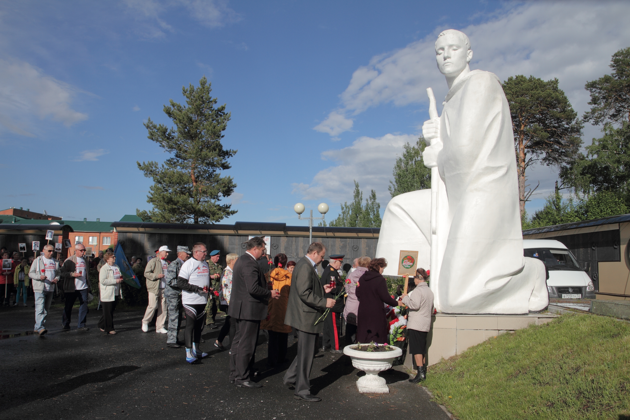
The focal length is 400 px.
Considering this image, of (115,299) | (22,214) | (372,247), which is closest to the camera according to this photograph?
(115,299)

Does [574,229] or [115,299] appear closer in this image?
[115,299]

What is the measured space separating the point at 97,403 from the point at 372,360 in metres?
3.20

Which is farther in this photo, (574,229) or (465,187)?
(574,229)

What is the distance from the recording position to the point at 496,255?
5.94m

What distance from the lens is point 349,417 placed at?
4195 millimetres

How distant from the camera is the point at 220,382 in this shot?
5352mm

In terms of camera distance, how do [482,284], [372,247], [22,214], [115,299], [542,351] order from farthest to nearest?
[22,214]
[372,247]
[115,299]
[482,284]
[542,351]

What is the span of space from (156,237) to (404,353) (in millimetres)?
13717

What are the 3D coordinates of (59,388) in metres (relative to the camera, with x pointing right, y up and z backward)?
(-3.19, -2.23, -4.94)

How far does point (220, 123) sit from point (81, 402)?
23731 mm

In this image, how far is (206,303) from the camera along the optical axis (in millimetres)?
6367

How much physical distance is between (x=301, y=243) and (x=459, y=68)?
40.3 ft

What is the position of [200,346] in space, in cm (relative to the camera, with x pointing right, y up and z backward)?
(-220, -261, -758)

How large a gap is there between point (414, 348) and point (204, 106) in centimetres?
2471

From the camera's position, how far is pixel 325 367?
625 cm

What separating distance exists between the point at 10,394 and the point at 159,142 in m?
23.0

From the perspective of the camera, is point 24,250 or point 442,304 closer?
point 442,304

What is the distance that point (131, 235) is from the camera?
672 inches

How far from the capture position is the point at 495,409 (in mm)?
3969

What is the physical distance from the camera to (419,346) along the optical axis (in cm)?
539

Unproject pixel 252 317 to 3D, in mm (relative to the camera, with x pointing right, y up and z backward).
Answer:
(-822, -1414, -5191)

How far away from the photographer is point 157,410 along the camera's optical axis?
4289mm
